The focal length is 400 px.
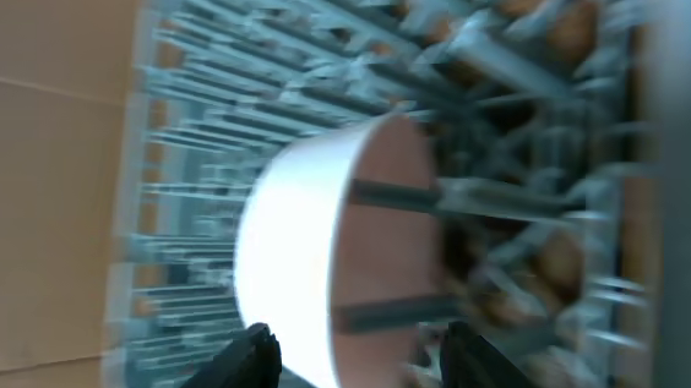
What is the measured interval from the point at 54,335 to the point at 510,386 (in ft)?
2.25

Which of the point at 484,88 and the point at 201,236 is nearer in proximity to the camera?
the point at 484,88

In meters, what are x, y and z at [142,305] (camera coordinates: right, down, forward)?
(-0.230, 0.127, 0.450)

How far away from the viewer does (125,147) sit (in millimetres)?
610

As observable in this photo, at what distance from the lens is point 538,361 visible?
0.567ft

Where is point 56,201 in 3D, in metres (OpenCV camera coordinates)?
(-0.402, 0.010, 0.558)

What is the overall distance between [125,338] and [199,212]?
0.16m

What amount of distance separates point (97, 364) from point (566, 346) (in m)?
0.67

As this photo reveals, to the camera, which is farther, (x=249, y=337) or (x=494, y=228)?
(x=494, y=228)

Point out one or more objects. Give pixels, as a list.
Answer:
- white bowl (314, 252)

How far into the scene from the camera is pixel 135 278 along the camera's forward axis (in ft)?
1.47

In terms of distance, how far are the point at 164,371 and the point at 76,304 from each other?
0.809 feet

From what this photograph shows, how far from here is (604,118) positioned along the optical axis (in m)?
0.16

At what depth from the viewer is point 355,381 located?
0.14 m

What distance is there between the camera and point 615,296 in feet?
0.48

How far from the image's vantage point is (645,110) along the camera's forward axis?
148 mm

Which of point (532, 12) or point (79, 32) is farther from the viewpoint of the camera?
point (79, 32)

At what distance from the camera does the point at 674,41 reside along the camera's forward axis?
143 millimetres
